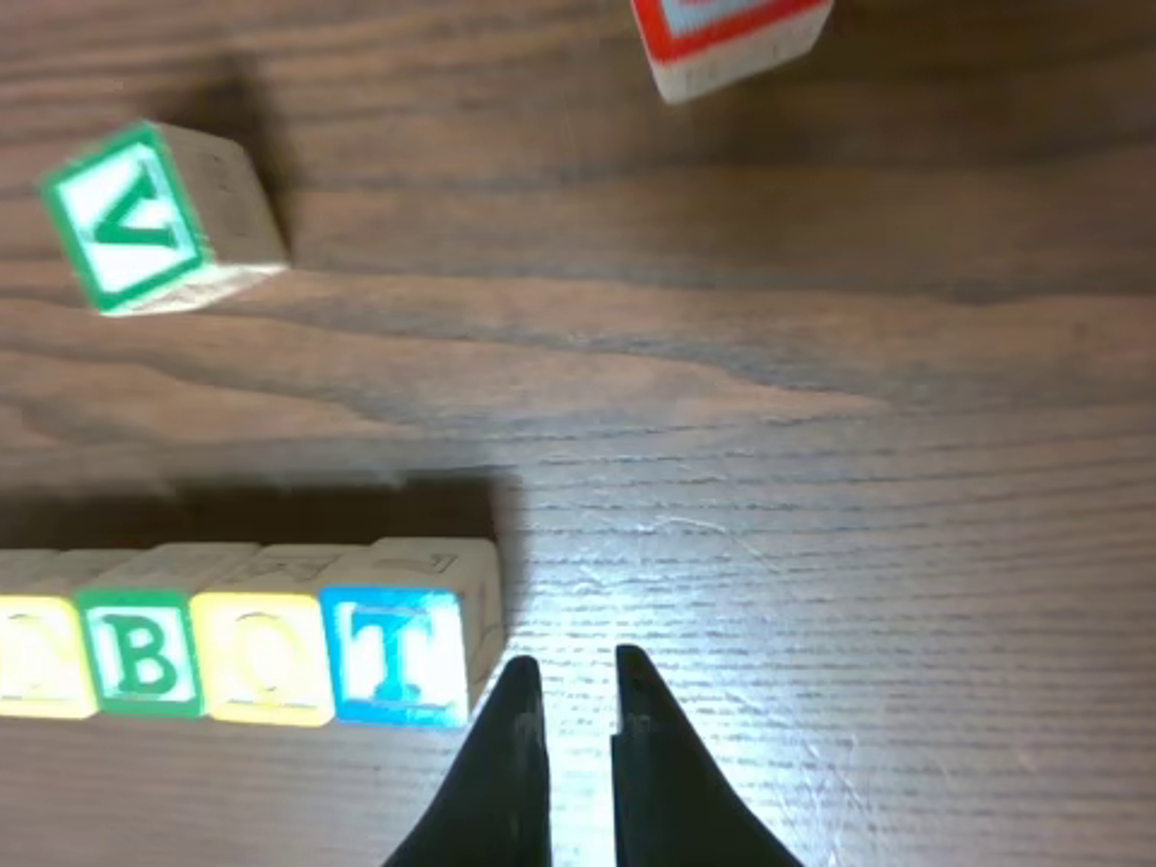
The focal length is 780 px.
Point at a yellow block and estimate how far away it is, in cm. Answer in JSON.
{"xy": [263, 663], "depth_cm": 16.6}
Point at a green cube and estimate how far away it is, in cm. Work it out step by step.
Position in the image: (157, 201)
Opposite edges: (71, 258), (255, 178)
Span in pixels = sqrt((255 - 71)^2 + (258 - 178)^2) = 201 px
Real span ≈ 4.0 cm
Depth = focal length * real span / span in pixels = 780 * 4.0 / 201 = 15.5 cm
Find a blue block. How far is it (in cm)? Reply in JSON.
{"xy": [393, 627], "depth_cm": 15.8}
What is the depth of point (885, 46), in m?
0.15
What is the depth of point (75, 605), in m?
0.17
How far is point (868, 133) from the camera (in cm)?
15.0
